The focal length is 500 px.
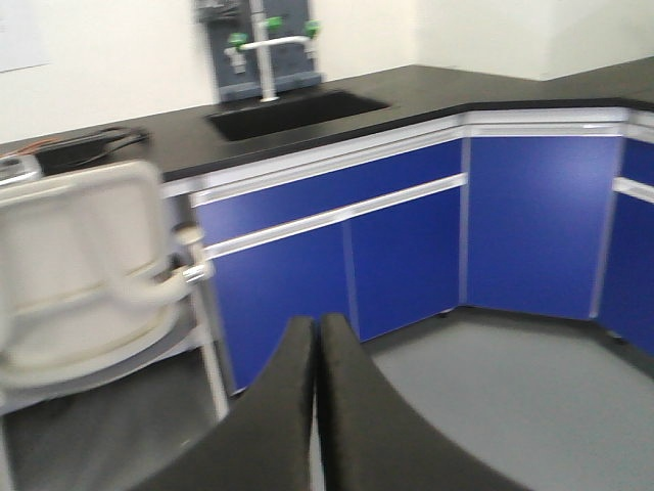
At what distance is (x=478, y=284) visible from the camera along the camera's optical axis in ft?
5.36

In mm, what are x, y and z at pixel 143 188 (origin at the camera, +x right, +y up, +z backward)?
(-325, 66, -960)

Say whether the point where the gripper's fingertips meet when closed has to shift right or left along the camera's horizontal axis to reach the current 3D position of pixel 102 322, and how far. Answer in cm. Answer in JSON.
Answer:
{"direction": "left", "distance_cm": 43.9}

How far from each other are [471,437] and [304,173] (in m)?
0.80

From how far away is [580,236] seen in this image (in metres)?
1.43

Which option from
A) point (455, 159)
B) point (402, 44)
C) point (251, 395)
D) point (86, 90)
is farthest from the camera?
point (402, 44)

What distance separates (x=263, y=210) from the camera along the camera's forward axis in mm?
1277

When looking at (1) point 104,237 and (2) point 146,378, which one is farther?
(2) point 146,378

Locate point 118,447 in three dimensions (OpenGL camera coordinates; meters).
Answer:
(-0.549, -0.623, -1.420)

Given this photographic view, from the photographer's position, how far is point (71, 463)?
1.39m

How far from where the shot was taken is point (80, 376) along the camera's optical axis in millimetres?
1066

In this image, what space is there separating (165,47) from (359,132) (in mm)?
817

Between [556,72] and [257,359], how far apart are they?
47.12 inches

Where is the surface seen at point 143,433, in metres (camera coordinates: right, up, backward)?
(-0.491, -0.599, -1.457)

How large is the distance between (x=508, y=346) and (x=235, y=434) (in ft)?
5.51

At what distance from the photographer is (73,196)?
0.89 meters

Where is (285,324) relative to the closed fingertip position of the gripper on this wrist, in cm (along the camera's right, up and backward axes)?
(-8.5, -25.7, -131.5)

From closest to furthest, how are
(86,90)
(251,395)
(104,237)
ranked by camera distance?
(251,395) → (104,237) → (86,90)

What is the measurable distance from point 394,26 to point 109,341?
1.56m

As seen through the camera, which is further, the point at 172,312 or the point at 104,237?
the point at 172,312

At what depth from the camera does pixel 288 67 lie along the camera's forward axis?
182.7 cm

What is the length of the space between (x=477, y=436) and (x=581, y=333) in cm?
54.6

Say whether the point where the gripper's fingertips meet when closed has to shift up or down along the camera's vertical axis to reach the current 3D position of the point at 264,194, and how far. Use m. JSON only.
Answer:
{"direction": "up", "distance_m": 0.102}

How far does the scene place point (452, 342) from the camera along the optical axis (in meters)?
1.64

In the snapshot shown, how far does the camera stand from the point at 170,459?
4.455 feet

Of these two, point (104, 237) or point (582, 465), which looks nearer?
point (104, 237)

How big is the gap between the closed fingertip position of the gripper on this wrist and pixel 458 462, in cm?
6.0
